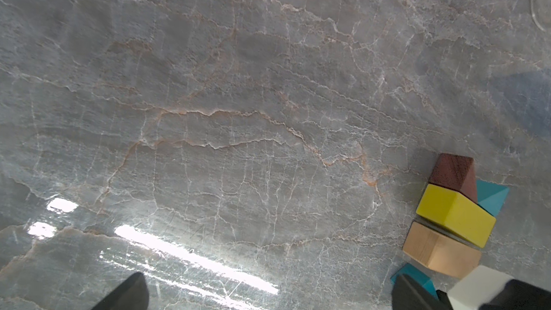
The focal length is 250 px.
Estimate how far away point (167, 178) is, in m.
0.17
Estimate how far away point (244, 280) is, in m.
0.19
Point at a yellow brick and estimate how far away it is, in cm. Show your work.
Pixel: (447, 208)
Endpoints: (448, 229), (465, 197)
Size in pixels = √((465 - 448)² + (229 - 197)²) = 36 px
Real size ≈ 3.0 cm
Depth = focal length · real size / size in pixels = 250 · 3.0 / 36 = 20.8 cm
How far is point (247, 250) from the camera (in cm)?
19.2
